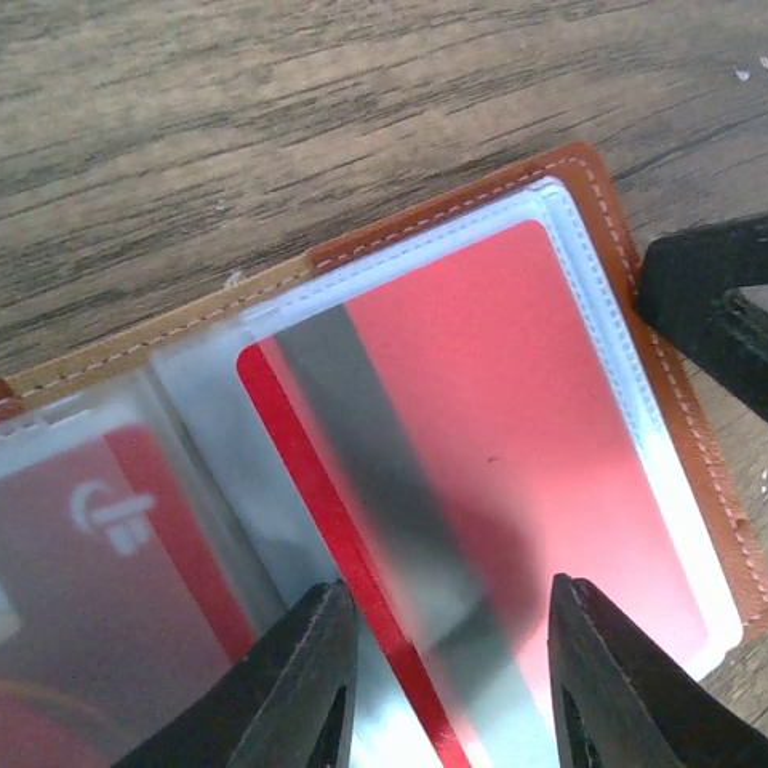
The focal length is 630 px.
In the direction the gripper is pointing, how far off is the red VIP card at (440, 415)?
13mm
